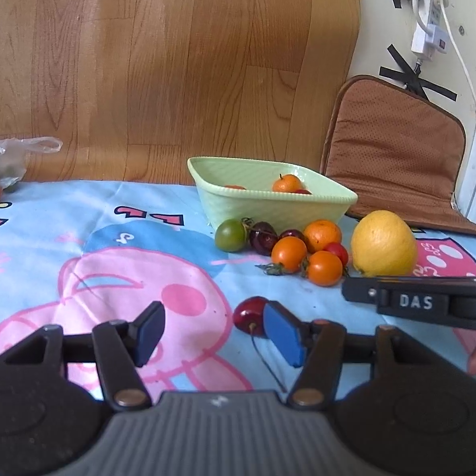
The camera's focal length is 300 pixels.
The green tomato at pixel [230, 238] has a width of 1.1 in.
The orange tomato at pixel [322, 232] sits 10.8 in from the camera.
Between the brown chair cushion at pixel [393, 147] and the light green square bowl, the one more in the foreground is the light green square bowl.
